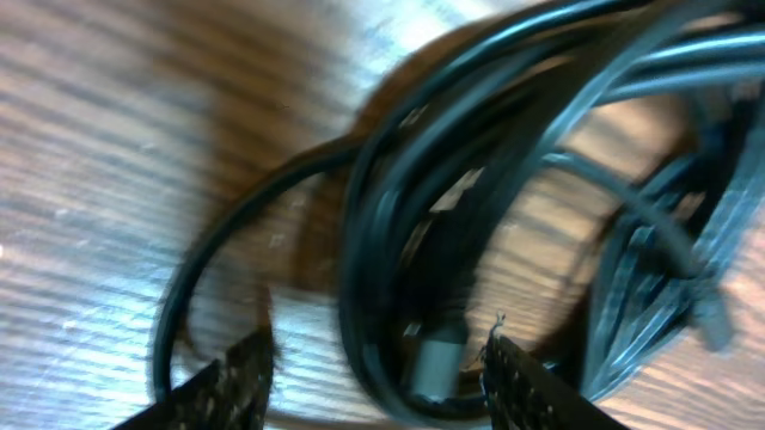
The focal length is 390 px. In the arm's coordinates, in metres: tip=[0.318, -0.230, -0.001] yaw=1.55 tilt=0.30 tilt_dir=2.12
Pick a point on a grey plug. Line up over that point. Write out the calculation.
Grey plug: pixel (432, 357)
Going straight down, the gripper lands at: (379, 353)
Error right in the image ≈ 0.011 m
Error up in the image ≈ 0.001 m
Image right, in the arm's axes = (cos(yaw), sin(yaw)) = (cos(1.55), sin(1.55)) = (0.021, 1.000)
Image up, in the arm's axes = (-sin(yaw), cos(yaw)) = (-1.000, 0.021)
Move = error right × image right + error up × image up = 0.011 × (0.021, 1.000) + 0.001 × (-1.000, 0.021) = (-0.001, 0.011) m
New position = tip + move = (0.318, -0.230) + (-0.001, 0.011) = (0.317, -0.219) m
Distance to move = √((-0.001)² + 0.011²) = 0.011 m
Lined up before the move (within 0.02 m)? 0.011 < 0.02, so yes
